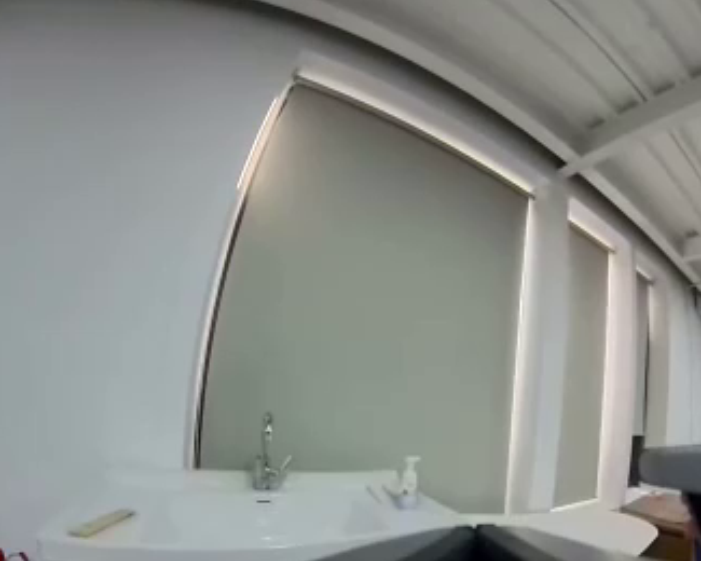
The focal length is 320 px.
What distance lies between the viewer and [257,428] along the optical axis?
1.177m

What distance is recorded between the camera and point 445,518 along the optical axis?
0.728 m

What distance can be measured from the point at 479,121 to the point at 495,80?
24.0 centimetres

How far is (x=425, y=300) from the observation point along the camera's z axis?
154.9cm

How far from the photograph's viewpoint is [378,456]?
1264 millimetres

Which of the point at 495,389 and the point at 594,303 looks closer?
the point at 495,389

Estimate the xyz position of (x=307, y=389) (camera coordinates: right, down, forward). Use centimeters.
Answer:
(-18.3, 41.7, 127.4)

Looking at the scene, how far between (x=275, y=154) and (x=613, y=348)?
2.571 meters

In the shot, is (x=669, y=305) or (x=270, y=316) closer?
(x=270, y=316)

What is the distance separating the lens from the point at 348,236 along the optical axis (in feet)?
4.982

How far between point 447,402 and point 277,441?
797 millimetres

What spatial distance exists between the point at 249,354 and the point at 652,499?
2560 millimetres

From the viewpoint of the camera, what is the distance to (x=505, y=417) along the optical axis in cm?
151.2

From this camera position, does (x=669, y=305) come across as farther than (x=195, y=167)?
Yes

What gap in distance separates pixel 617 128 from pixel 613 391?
1.877m

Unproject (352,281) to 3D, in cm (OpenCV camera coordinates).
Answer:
(0.8, 0.4, 146.1)

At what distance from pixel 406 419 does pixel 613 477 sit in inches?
71.98

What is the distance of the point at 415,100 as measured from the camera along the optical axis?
5.458 ft

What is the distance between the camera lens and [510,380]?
1.585 meters

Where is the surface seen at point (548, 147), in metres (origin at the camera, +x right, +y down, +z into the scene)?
(1.130, -0.890, 1.774)

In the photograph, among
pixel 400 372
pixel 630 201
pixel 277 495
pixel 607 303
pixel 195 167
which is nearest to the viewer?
pixel 277 495

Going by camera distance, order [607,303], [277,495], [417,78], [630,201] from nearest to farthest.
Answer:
[277,495]
[417,78]
[630,201]
[607,303]

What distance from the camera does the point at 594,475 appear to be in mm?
1606
